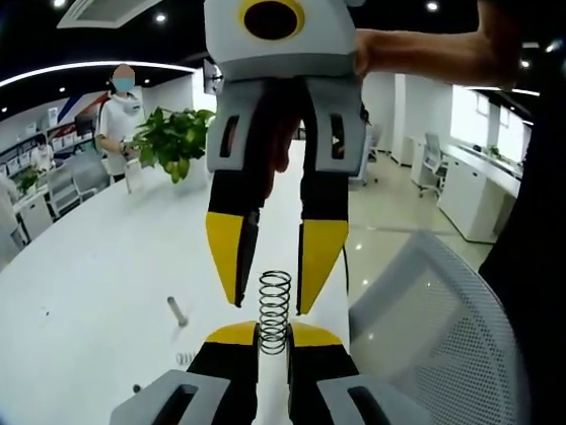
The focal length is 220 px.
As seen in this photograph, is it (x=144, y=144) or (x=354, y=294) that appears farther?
(x=354, y=294)

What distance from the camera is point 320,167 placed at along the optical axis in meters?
0.10

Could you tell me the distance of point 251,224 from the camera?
0.347 ft

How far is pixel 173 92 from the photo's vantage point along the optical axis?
4.91m

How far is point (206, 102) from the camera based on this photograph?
5.06m

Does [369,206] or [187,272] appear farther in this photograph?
[369,206]

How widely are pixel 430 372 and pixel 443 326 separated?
6.6cm

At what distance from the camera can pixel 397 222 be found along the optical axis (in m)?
2.11

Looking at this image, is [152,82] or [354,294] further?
[152,82]

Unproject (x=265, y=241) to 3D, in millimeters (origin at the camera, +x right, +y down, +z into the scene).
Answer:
(-39, 64, 465)

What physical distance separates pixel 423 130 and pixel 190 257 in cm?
512.1

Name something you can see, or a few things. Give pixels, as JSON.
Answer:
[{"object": "spring", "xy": [275, 305]}]

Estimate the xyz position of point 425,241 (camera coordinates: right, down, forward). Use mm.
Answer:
(169, 32, 212)

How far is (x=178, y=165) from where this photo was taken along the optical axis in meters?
0.65

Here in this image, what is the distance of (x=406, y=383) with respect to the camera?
6.94 inches

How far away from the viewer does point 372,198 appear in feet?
8.74

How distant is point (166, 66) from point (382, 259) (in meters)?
6.04

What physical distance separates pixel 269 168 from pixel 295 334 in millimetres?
91
